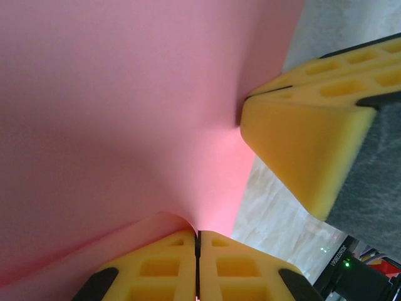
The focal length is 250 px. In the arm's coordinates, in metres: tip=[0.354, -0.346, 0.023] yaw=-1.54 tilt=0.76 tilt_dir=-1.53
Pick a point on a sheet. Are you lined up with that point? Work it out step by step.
Sheet: at (126, 113)
Where the gripper would land, going straight down: (190, 235)
Offset right in the picture ~ -0.021 m
Offset up in the picture ~ 0.055 m
Picture right, in the arm's axes = (cos(yaw), sin(yaw)) = (cos(-1.54), sin(-1.54)) = (0.031, -1.000)
Picture up, in the arm's axes = (-sin(yaw), cos(yaw)) = (1.000, 0.031)
Move = offset right * picture right + offset up * picture up = -0.021 * (0.031, -1.000) + 0.055 * (1.000, 0.031) = (0.054, 0.023) m
Goal = tip + move = (0.354, -0.346) + (0.054, 0.023) = (0.408, -0.323) m
Length of the move = sqrt(0.054**2 + 0.023**2) = 0.059 m
Lined up (within 0.02 m)? 0.059 >= 0.02, so no
